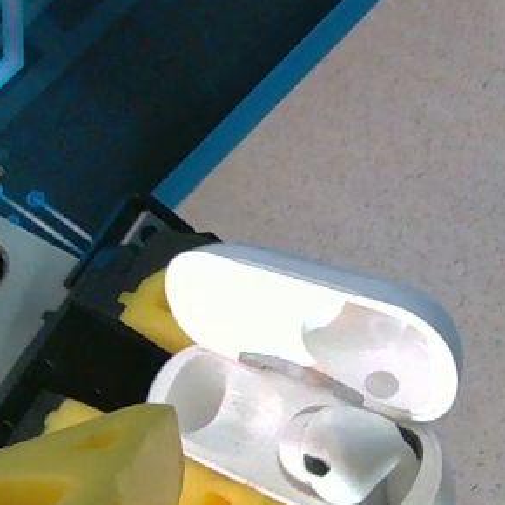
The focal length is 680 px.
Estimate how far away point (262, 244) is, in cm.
65.0
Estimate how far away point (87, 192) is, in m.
0.771
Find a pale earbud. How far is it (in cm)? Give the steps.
Position in the image: (338, 451)
Endpoints: (282, 435), (416, 479)
Apparent size = √((416 − 282)² + (479 − 435)²) = 141 px
Real size ≈ 2.4 cm
Distance from the camera = focal length × real size ÷ apparent size = 680 × 2.4 ÷ 141 = 11.6 cm
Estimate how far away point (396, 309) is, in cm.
10.8
